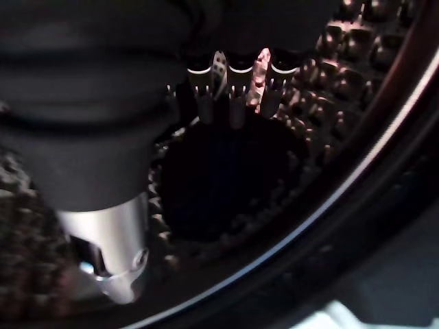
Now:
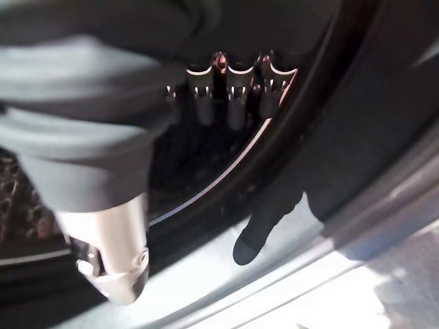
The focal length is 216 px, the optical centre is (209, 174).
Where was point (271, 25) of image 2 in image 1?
on the gripper
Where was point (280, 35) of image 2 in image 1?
on the gripper
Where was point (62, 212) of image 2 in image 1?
on the gripper
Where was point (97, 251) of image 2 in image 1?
on the gripper
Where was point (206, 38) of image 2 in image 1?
on the gripper
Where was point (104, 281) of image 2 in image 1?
on the gripper
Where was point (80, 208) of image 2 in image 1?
on the gripper
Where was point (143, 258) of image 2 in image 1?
on the gripper
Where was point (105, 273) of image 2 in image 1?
on the gripper
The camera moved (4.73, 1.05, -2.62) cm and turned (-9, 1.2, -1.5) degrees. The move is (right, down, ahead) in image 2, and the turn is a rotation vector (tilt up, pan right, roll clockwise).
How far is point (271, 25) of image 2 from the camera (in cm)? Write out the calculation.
In image 1: it moves with the camera, so can't triangulate
Depth by eye ≈ 6.3 cm
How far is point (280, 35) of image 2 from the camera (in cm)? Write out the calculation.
In image 1: it moves with the camera, so can't triangulate
Depth by eye ≈ 6.8 cm
